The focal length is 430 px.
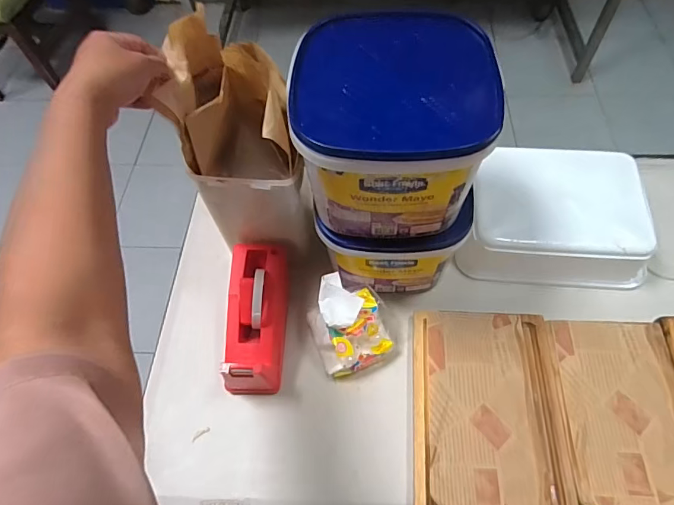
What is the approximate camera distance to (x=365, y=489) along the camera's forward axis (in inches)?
22.53

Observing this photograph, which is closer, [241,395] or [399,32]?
[399,32]

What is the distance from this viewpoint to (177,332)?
70.5 centimetres

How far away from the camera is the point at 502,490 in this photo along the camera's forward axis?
1.758 ft

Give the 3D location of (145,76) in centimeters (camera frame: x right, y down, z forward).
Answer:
(-17.9, -16.5, 41.3)

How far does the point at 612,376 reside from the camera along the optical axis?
0.601 m

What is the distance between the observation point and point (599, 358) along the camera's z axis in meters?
0.618

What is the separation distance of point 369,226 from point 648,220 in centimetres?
45.0

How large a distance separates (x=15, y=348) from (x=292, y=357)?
45.5 centimetres

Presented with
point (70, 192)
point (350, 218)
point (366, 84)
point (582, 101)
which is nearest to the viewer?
point (70, 192)

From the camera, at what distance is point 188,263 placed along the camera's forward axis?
77.0cm

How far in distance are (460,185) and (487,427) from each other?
336 mm

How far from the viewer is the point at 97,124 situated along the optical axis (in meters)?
0.357

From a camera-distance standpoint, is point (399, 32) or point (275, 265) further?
point (275, 265)

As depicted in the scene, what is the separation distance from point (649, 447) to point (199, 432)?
0.604 metres

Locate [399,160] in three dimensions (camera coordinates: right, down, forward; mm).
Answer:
(60, -88, 412)

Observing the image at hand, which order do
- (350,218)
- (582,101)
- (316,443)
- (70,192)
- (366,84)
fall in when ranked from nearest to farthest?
(70,192), (366,84), (350,218), (316,443), (582,101)

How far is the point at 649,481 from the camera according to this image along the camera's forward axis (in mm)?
528

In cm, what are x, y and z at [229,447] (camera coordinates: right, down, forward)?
(-14.9, 27.2, 61.2)

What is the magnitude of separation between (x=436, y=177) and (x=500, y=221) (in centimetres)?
26.6

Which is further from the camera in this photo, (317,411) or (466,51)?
(317,411)

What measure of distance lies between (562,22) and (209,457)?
2742 millimetres

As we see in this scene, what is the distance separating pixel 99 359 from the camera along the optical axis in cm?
26.0
